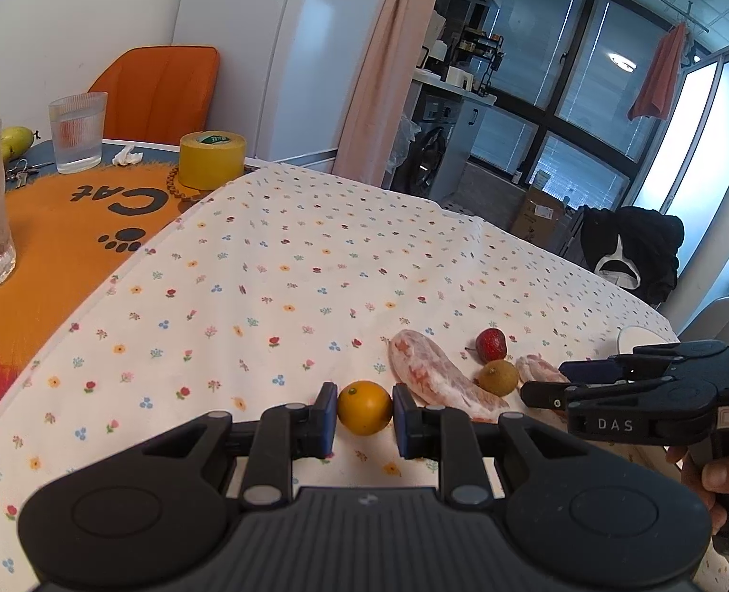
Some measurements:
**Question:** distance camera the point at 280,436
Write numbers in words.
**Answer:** Three inches.

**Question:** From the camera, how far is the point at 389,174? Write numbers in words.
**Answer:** Fifty-nine inches.

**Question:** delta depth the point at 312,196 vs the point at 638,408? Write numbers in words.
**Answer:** Eleven inches.

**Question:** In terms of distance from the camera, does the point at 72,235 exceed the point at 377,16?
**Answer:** No.

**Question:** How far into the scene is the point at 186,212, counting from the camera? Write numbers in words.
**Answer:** Eleven inches.

